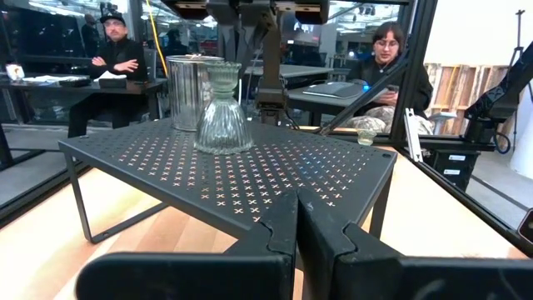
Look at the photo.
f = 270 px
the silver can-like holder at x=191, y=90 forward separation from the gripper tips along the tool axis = 0.25 m
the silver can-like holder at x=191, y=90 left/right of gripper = Left
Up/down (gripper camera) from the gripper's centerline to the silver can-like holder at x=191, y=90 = Up
